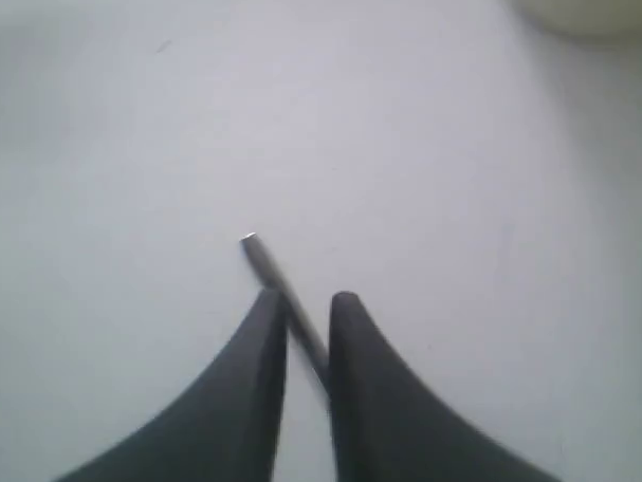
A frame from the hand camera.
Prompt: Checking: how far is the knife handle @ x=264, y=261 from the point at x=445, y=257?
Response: Approximately 9.6 cm

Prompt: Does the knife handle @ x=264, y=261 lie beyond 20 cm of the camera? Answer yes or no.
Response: Yes

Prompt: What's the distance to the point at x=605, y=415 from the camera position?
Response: Approximately 26.9 cm

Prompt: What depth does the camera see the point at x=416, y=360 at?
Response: Approximately 26.8 cm

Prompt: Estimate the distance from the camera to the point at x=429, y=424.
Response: Approximately 7.5 cm

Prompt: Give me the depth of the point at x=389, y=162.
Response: Approximately 29.1 cm

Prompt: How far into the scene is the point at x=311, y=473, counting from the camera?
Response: Approximately 25.2 cm

